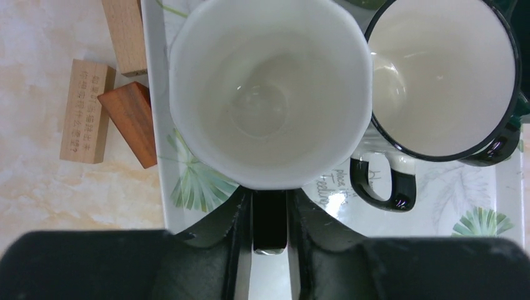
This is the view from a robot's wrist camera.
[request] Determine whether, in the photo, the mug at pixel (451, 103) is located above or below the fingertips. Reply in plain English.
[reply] The mug at pixel (451, 103) appears above the fingertips in the photo.
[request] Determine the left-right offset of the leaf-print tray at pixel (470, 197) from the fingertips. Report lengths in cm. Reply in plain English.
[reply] Seen from the wrist camera, the leaf-print tray at pixel (470, 197) is offset from the fingertips by 18.6 cm to the right.
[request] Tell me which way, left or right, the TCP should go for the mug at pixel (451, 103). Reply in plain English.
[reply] The mug at pixel (451, 103) lies to the gripper's right.
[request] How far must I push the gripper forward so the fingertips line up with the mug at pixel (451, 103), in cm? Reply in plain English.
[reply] Along the gripper's pointing direction, the mug at pixel (451, 103) lies ahead of the fingertips by 4.3 cm.
